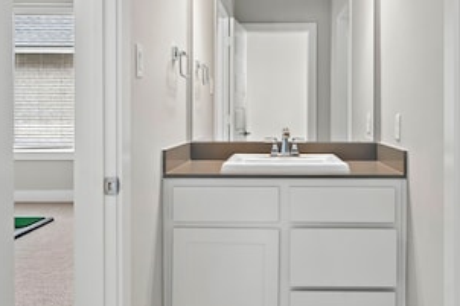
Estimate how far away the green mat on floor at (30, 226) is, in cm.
574.6
